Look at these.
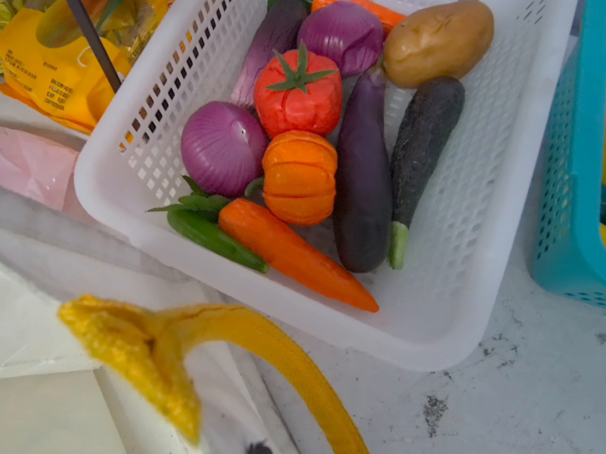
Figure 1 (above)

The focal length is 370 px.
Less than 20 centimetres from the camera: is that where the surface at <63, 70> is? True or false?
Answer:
false
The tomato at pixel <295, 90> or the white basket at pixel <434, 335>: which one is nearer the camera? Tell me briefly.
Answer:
the white basket
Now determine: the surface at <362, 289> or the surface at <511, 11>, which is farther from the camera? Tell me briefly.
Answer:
The surface at <511, 11>, I'd say.
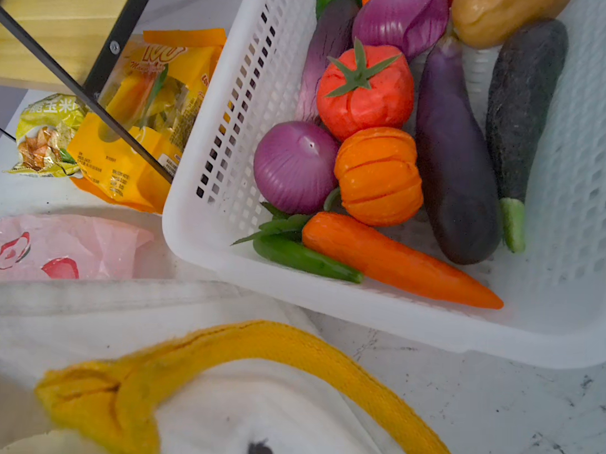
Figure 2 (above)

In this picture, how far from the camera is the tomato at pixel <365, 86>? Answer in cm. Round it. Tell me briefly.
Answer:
That's 30 centimetres.
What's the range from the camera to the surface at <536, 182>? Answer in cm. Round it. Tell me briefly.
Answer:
I'd estimate 29 centimetres.
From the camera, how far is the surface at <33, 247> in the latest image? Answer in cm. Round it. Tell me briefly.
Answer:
Around 35 centimetres.
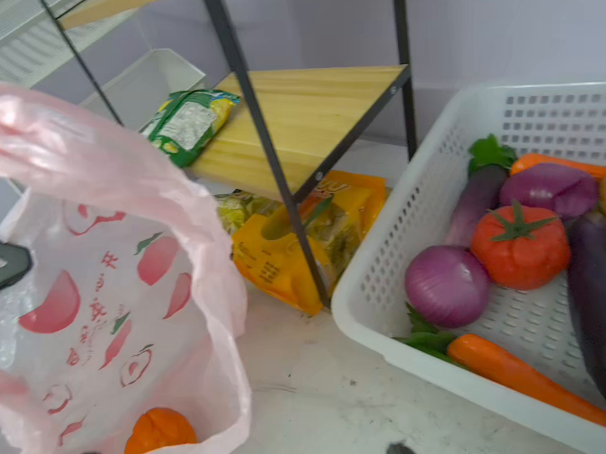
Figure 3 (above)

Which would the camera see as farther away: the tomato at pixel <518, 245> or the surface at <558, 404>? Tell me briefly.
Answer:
The tomato at pixel <518, 245> is farther.
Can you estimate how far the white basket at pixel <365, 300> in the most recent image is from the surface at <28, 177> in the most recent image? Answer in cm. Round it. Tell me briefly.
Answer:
Close to 28 centimetres.
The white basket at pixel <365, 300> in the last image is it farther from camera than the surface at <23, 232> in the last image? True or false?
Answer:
true
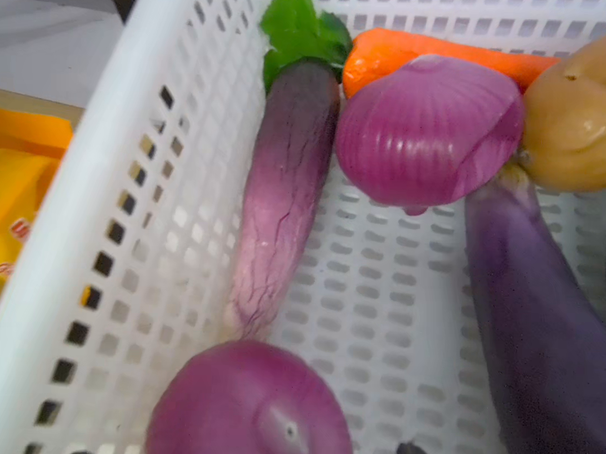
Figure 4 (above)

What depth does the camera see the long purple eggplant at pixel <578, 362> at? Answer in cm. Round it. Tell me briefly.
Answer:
Approximately 14 centimetres.
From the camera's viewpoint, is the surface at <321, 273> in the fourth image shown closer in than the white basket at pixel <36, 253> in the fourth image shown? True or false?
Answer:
false
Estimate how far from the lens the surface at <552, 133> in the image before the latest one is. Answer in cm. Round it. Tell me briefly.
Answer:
I'd say 47 centimetres.
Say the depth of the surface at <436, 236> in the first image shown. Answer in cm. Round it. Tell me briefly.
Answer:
It's 29 centimetres away.
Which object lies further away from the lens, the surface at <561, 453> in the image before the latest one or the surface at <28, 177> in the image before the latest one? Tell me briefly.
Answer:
It would be the surface at <561, 453> in the image before the latest one.
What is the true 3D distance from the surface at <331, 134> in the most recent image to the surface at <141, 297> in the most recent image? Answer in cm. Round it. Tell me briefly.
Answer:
Close to 12 centimetres.
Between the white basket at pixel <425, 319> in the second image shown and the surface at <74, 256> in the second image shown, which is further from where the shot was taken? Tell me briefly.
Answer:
the surface at <74, 256> in the second image shown
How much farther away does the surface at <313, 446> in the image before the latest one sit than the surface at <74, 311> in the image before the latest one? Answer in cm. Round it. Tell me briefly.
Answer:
It's 9 centimetres farther away.
